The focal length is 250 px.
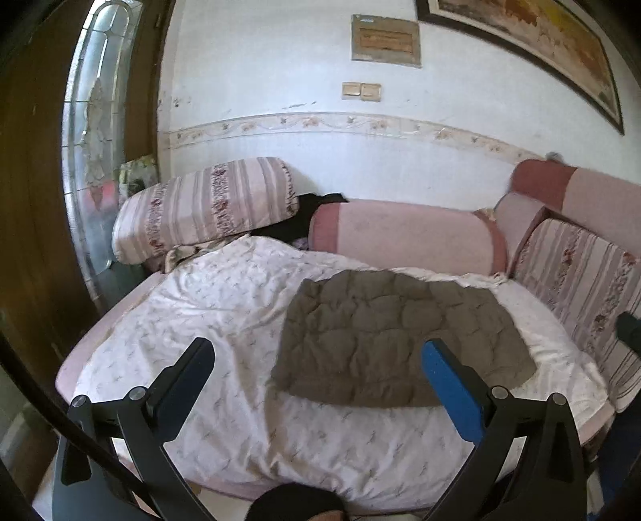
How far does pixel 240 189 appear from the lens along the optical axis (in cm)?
87.0

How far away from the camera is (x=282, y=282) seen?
0.786 m

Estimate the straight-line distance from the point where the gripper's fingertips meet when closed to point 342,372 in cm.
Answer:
26.7

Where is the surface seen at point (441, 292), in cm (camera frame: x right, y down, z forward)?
(27.0, 5.7, 49.4)

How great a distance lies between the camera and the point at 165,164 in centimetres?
114.1

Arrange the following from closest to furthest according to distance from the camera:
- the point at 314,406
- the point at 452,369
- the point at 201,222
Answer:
the point at 452,369, the point at 314,406, the point at 201,222

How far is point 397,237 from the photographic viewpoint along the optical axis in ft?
3.033

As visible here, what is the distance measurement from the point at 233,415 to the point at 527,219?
121.0 centimetres

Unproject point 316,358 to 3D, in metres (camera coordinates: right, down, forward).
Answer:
(-0.005, 0.149, 0.379)

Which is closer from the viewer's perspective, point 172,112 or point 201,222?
point 201,222

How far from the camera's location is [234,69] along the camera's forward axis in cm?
90.3

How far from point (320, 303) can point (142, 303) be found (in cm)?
54.8

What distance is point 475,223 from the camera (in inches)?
35.71

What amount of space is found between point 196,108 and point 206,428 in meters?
1.413

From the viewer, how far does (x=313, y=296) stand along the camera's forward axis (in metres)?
0.511

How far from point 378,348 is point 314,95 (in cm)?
109.7

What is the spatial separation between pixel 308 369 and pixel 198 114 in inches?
53.15

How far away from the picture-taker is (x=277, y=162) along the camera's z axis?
3.180ft

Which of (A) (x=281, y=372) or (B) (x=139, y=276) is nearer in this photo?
(A) (x=281, y=372)

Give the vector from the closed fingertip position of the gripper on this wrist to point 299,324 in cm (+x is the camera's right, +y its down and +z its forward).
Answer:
(-3.6, 7.3, 31.5)

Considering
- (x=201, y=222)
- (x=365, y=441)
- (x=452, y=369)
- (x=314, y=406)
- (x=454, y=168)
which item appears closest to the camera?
(x=452, y=369)

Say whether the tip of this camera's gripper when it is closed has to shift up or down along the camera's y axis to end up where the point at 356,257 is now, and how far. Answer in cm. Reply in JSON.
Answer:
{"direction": "up", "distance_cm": 6.8}

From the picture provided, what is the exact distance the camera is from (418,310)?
444 mm

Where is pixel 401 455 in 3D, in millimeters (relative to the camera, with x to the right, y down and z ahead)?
(132, 302, 292)

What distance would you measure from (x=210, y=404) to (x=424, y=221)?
0.957 m

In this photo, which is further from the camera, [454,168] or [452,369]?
[454,168]

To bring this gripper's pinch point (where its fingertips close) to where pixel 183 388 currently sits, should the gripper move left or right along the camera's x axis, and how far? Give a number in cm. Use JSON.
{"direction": "left", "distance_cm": 5.1}
